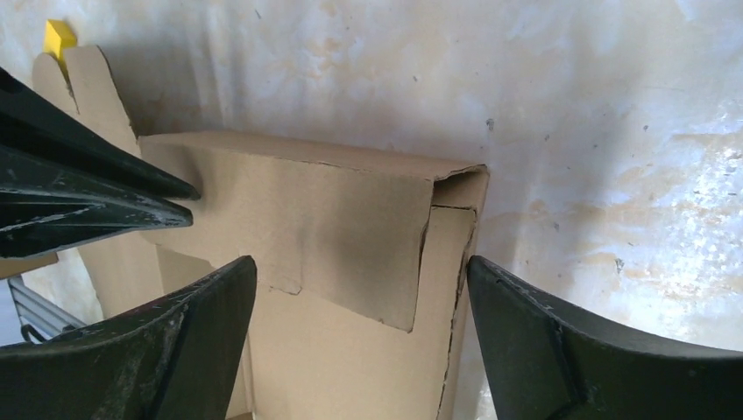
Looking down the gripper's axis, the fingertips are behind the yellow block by 0.261 m.
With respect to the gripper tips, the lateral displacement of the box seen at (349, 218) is 0.005 m left.
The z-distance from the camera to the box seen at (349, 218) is 0.150 m.
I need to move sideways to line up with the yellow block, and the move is 0.284 m left.
